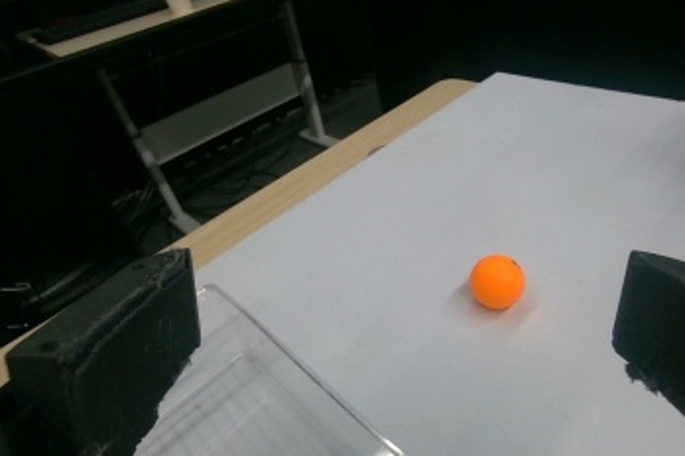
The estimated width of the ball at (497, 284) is 1.7 inches.
